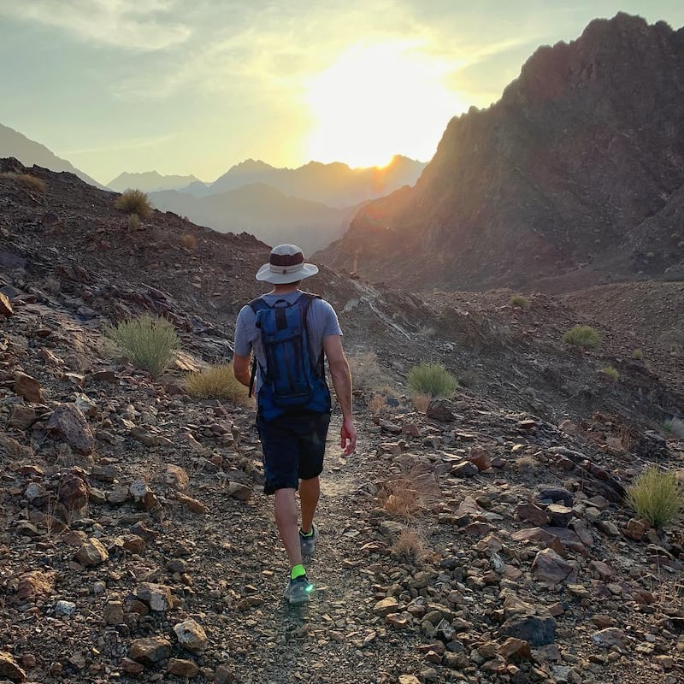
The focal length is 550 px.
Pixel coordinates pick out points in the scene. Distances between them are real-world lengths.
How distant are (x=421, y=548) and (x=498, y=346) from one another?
1137 centimetres

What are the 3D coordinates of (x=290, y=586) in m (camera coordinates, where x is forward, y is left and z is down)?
(3.11, 0.29, 1.39)

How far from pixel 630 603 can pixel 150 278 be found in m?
10.7

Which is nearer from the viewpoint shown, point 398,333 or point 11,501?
point 11,501

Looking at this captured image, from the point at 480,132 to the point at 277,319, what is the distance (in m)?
45.4

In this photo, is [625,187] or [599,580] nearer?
[599,580]

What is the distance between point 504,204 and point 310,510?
40.2m

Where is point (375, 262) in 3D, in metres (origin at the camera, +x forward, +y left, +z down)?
(43.91, -2.70, -6.33)

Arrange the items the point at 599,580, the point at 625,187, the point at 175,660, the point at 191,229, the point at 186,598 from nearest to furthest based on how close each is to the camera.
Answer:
the point at 175,660 < the point at 186,598 < the point at 599,580 < the point at 191,229 < the point at 625,187

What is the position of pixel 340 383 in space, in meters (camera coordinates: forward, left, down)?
(3.21, 0.01, 0.24)

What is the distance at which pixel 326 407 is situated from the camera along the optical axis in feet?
10.4

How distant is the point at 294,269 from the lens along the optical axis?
3109 mm

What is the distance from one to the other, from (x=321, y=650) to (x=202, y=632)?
1.99 feet

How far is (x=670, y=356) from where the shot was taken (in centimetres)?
1730

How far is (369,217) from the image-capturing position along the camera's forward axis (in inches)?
1930

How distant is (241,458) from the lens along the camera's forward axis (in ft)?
15.9

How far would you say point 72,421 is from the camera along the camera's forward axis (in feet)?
13.9

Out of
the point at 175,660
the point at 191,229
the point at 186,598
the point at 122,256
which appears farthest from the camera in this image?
the point at 191,229

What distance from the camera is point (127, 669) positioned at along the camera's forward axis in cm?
239

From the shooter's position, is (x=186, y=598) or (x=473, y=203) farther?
(x=473, y=203)

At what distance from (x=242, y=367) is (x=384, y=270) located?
39.5 m

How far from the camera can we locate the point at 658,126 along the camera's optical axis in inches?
1507

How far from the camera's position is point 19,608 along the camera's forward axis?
257cm
